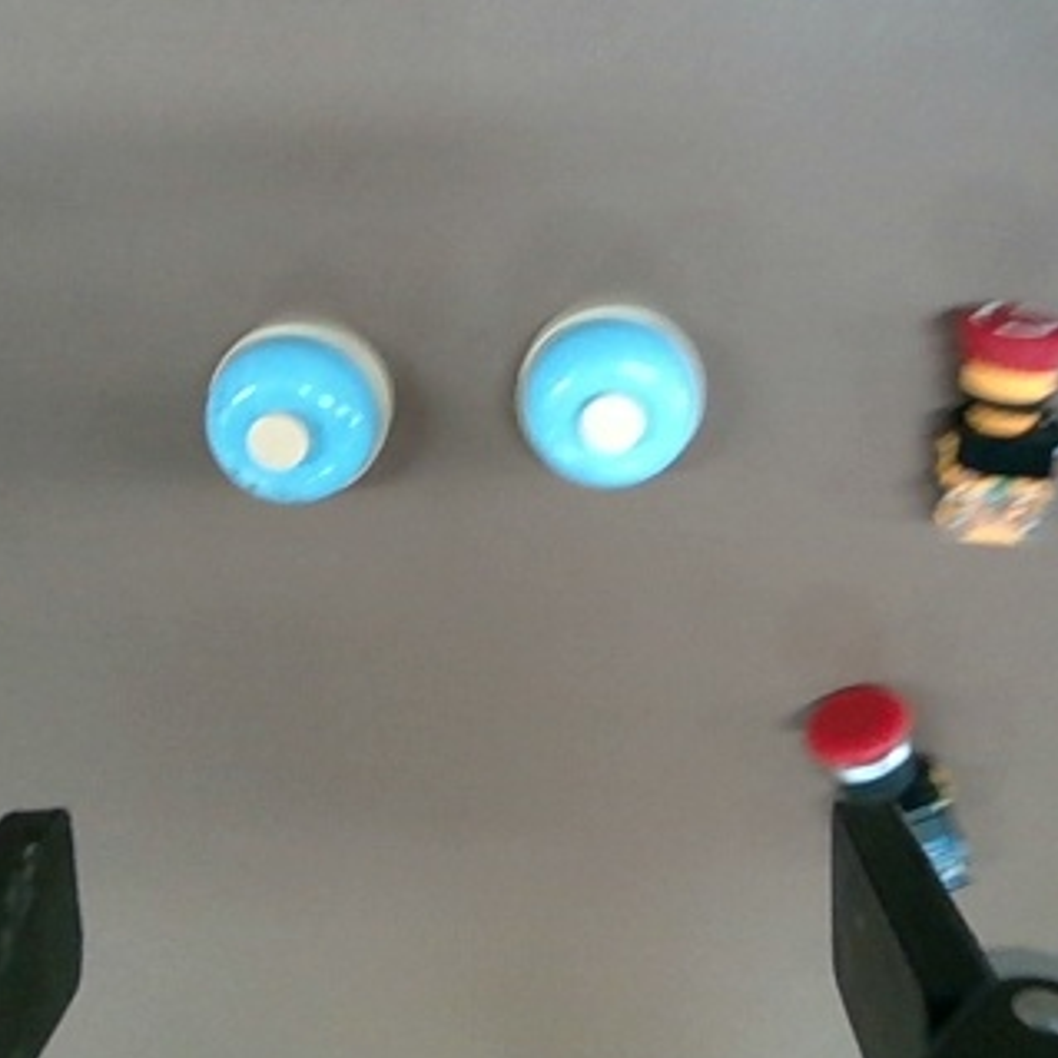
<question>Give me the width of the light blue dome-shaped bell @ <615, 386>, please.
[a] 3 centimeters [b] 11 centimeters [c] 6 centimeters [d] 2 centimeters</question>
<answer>[c]</answer>
